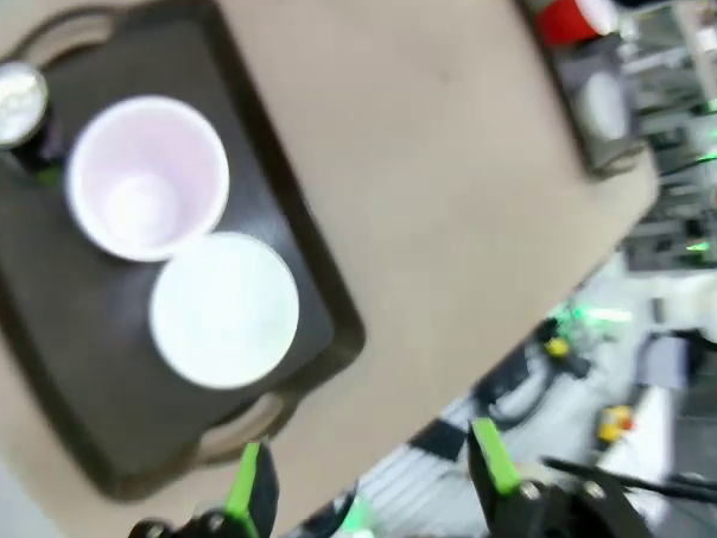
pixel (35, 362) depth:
10.6 inches
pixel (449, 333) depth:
19.5 inches
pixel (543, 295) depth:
22.6 inches
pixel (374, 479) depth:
24.5 inches
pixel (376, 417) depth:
17.7 inches
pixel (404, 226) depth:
18.5 inches
